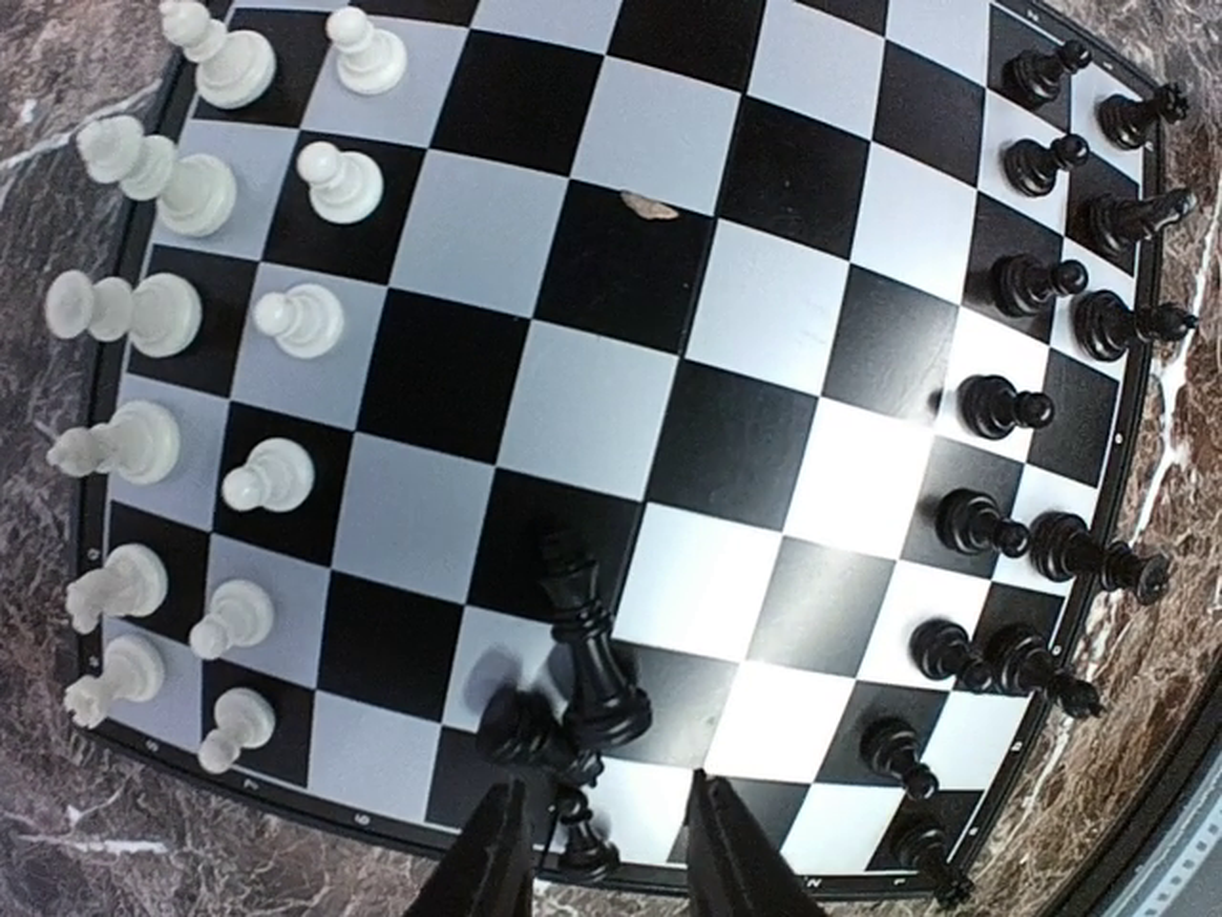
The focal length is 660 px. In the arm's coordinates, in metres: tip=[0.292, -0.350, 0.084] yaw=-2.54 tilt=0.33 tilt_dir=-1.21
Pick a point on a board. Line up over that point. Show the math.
Board: pixel (715, 386)
Spot straight below the gripper: (594, 708)
Gap right in the image ≈ 0.028 m
Gap up in the image ≈ 0.066 m
Image right, in the arm's axes = (cos(yaw), sin(yaw)) = (cos(-2.54), sin(-2.54)) = (-0.824, -0.566)
Image up, in the arm's axes = (-sin(yaw), cos(yaw)) = (0.566, -0.824)
Move = gap right × image right + gap up × image up = 0.028 × (-0.824, -0.566) + 0.066 × (0.566, -0.824) = (0.014, -0.070) m
New position = tip + move = (0.292, -0.350) + (0.014, -0.070) = (0.306, -0.420) m
Length of the move = √(0.014² + (-0.070)²) = 0.071 m
Lined up before moving (within 0.02 m)? 0.071 ≥ 0.02, so no
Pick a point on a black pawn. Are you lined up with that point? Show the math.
Black pawn: pixel (1033, 167)
Spot straight below the gripper: (594, 708)
Gap right in the image ≈ 0.113 m
Gap up in the image ≈ 0.121 m
Image right, in the arm's axes = (cos(yaw), sin(yaw)) = (cos(-2.54), sin(-2.54)) = (-0.824, -0.566)
Image up, in the arm's axes = (-sin(yaw), cos(yaw)) = (0.566, -0.824)
Move = gap right × image right + gap up × image up = 0.113 × (-0.824, -0.566) + 0.121 × (0.566, -0.824) = (-0.025, -0.164) m
New position = tip + move = (0.292, -0.350) + (-0.025, -0.164) = (0.267, -0.514) m
Length of the move = √((-0.025)² + (-0.164)²) = 0.166 m
Lined up (within 0.02 m)? 0.166 ≥ 0.02, so no
